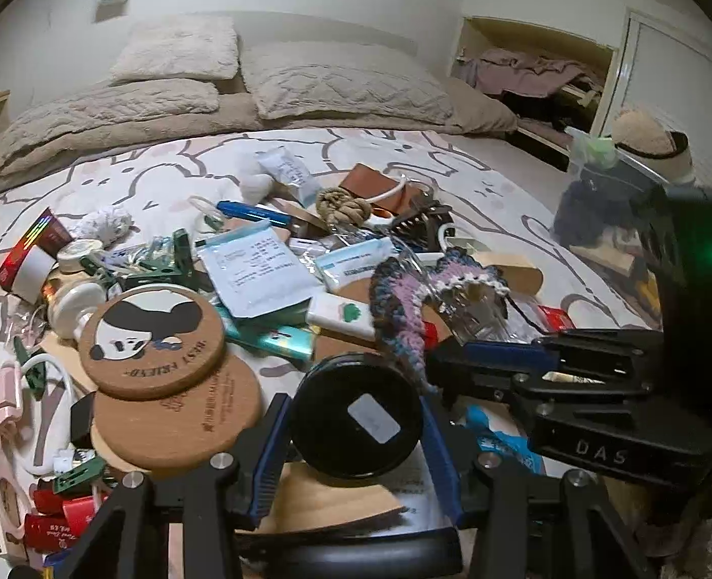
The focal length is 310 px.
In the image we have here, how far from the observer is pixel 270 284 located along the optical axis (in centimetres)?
20.2

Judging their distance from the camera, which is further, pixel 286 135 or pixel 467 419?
pixel 286 135

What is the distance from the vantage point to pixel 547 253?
39.5cm

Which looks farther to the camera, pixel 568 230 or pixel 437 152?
pixel 437 152

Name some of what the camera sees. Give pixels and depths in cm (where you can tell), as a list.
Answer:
- round black tin [359, 413]: 10.3 cm
- cork coasters [152, 343]: 14.7 cm
- patterned bedsheet [152, 176]: 39.5 cm
- clear container [603, 176]

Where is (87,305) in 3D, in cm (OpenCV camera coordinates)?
(-18.8, 0.5, 15.8)

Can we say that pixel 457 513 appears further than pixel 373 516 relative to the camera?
No

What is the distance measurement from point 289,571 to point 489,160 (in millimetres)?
893

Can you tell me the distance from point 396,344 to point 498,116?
4.076 feet

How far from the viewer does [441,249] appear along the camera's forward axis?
1.014 ft

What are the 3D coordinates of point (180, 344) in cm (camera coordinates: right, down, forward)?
(-9.9, 2.9, 15.4)

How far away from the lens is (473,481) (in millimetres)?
67

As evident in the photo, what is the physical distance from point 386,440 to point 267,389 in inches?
3.83

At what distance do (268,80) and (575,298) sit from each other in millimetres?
880

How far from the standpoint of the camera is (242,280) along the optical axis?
20.2cm

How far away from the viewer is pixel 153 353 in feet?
0.464

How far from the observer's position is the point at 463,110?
96.9cm

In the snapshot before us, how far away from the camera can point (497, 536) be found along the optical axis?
0.045m
